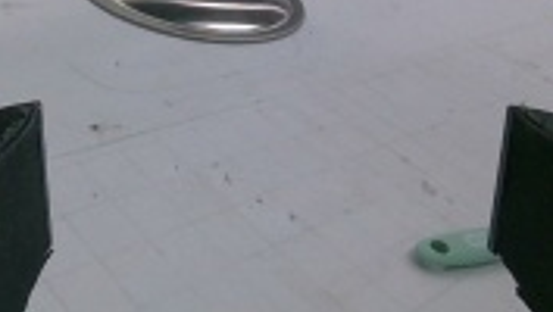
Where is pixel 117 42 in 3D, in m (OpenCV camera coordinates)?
(-0.084, -0.060, 0.345)

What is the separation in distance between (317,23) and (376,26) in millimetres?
45

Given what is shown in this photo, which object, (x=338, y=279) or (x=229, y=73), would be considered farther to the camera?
(x=229, y=73)

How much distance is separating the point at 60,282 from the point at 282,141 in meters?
0.129

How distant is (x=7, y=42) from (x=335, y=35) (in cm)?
19.9

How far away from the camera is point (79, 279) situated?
21.2 cm

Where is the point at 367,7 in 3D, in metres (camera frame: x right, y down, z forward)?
(0.062, -0.104, 0.479)

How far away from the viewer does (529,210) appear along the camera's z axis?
98 millimetres

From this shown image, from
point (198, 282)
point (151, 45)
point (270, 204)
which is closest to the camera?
point (198, 282)

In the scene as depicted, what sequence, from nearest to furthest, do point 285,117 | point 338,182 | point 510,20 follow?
point 338,182, point 285,117, point 510,20

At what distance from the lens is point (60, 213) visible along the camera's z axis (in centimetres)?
23.3

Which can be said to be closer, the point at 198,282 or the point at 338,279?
the point at 198,282

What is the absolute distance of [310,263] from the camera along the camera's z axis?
0.247m

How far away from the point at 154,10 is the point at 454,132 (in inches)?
6.87

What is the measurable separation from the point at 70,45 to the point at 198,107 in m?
0.077

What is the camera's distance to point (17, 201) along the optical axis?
3.28 inches

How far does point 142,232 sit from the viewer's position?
0.236m

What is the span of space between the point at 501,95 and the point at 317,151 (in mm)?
156

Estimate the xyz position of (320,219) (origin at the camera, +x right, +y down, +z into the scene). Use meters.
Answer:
(0.016, 0.025, 0.270)

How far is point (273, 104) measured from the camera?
0.334 meters

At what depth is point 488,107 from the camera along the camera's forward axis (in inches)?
15.48

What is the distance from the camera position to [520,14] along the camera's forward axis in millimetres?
549

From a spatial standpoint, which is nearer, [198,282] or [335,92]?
[198,282]
